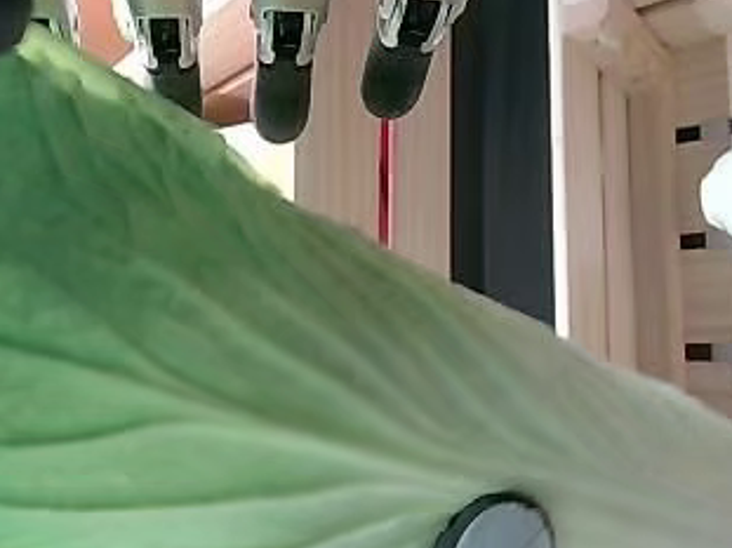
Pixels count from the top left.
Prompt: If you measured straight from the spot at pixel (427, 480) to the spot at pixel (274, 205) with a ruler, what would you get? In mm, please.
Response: 54 mm

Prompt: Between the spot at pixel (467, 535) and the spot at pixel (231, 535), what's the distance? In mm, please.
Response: 57 mm

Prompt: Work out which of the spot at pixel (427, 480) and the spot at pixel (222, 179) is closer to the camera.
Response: The spot at pixel (222, 179)

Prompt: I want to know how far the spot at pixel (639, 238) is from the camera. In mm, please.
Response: 536 mm

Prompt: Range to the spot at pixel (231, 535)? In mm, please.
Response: 105 mm

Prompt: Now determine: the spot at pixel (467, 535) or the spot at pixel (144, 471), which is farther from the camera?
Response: The spot at pixel (467, 535)

